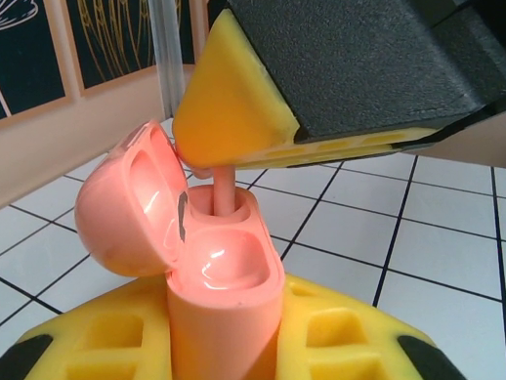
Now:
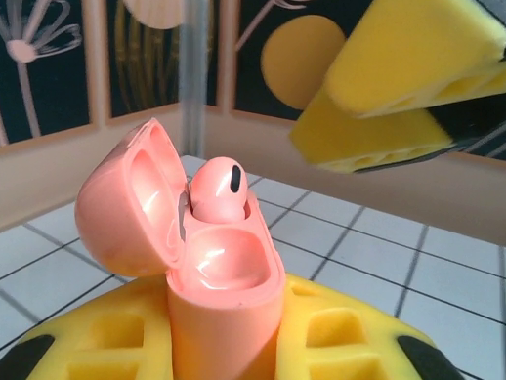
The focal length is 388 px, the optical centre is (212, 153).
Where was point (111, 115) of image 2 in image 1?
[84, 86]
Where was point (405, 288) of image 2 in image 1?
[400, 219]
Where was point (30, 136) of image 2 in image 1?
[2, 116]
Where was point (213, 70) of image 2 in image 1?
[186, 27]
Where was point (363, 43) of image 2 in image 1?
moved
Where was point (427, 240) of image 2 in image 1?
[419, 170]
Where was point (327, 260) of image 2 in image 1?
[320, 202]
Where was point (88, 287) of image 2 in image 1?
[80, 258]
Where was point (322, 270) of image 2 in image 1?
[316, 211]
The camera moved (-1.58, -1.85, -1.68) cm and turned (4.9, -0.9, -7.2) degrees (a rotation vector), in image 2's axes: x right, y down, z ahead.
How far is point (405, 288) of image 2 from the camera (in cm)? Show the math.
Same point in image 1: (400, 219)
Lens distortion: small
Without the rotation = (400, 219) rotated by (-4.9, 0.9, 7.2) degrees = (399, 279)
Parallax in y = 279 - 288 = -9 px, too small to triangulate
Depth by eye ≈ 47.0 cm
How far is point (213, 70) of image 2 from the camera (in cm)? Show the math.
Same point in image 1: (186, 27)
Lens distortion: small
Without the rotation = (186, 27) rotated by (-4.9, 0.9, 7.2) degrees = (206, 61)
Parallax in y = 61 - 70 = -9 px, too small to triangulate
Depth by eye ≈ 86.9 cm
